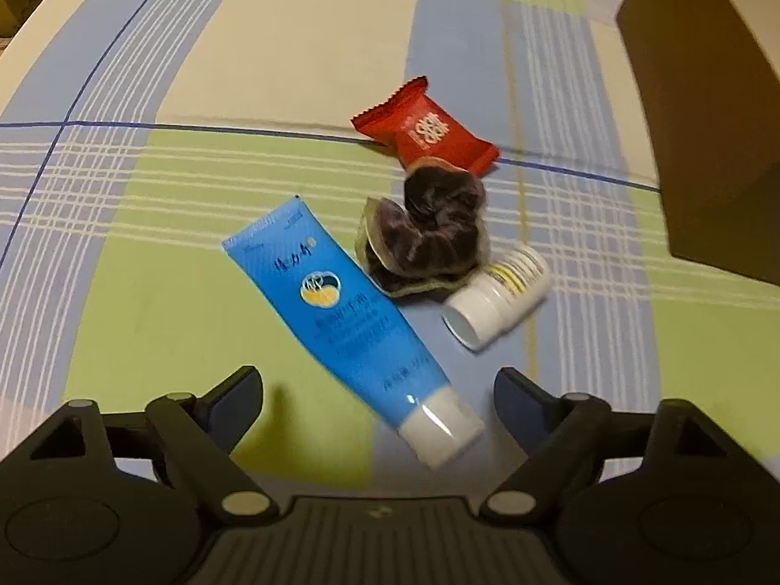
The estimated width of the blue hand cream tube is 1.6 in.
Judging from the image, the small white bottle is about 2.1 in long.
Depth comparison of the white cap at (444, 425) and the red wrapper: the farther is the red wrapper.
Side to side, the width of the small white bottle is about 1.1 in.
